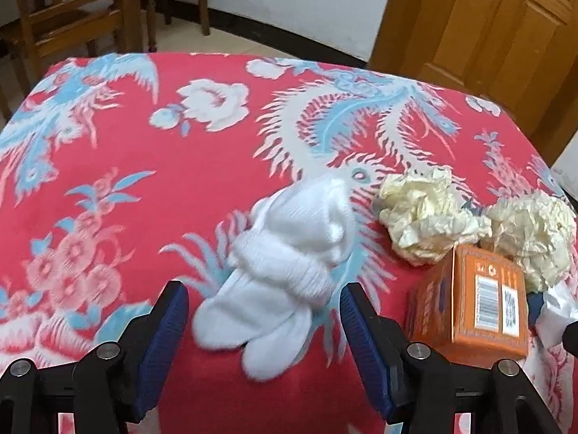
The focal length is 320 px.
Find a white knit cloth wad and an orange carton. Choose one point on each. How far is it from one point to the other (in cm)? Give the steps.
White knit cloth wad: at (304, 228), depth: about 11.3 cm
Orange carton: at (468, 307), depth: about 10.0 cm
Offset in the image plane: about 7.0 cm
Depth offset = 11.3 - 10.0 = 1.3 cm
Distance = sqrt(offset in the image plane^2 + depth offset^2) = sqrt(7.0^2 + 1.3^2) = 7.1 cm
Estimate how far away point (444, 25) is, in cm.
114.6
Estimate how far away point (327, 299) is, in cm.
12.6
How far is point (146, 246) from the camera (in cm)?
15.7
